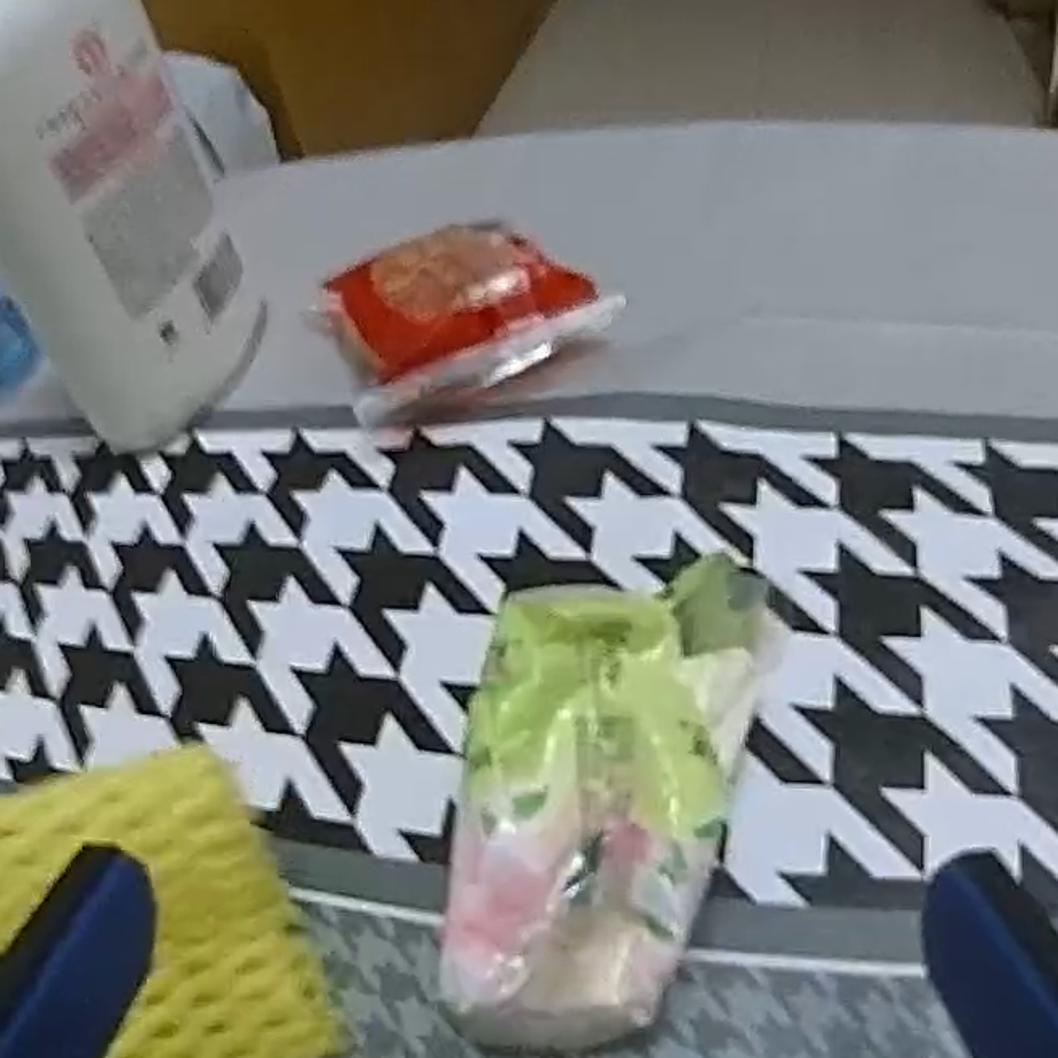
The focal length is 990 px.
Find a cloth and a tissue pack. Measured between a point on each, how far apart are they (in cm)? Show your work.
Cloth: at (1020, 597), depth ≈ 18.9 cm
Tissue pack: at (608, 774), depth ≈ 14.9 cm
Offset in the image plane ≈ 9.4 cm
Depth offset = 18.9 − 14.9 = 4.0 cm
Straight-line distance = √(offset in the image plane² + depth offset²) = √(9.4² + 4.0²) = 10.2 cm
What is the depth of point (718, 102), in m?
1.932
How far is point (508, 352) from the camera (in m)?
0.244
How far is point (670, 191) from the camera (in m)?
0.309
